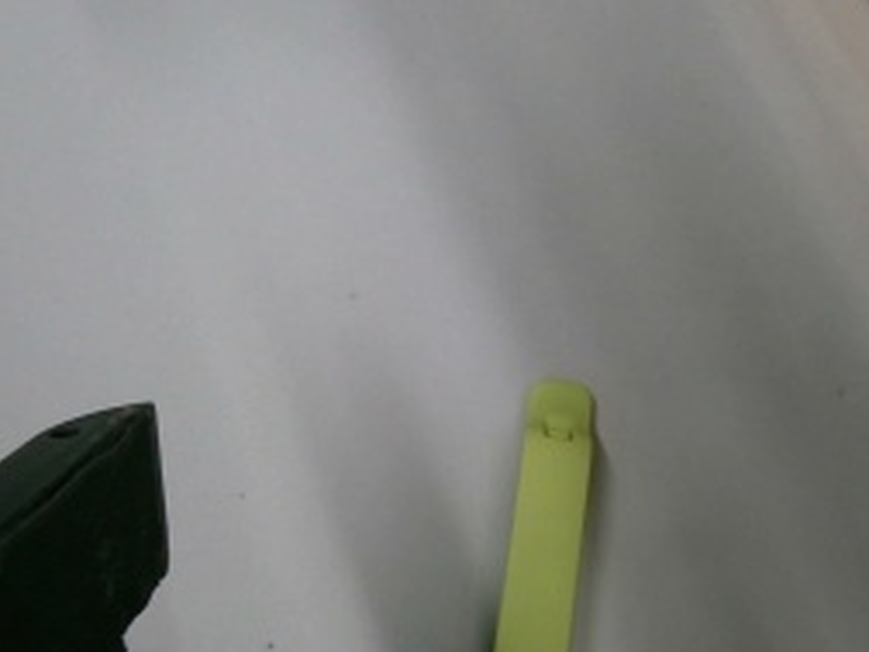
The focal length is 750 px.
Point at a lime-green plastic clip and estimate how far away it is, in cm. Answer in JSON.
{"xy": [543, 564], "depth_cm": 13.6}
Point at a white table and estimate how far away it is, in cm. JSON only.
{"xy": [239, 219], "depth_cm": 17.0}
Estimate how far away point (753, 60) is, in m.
0.178
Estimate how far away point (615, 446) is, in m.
0.154
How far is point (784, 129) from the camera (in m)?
0.172
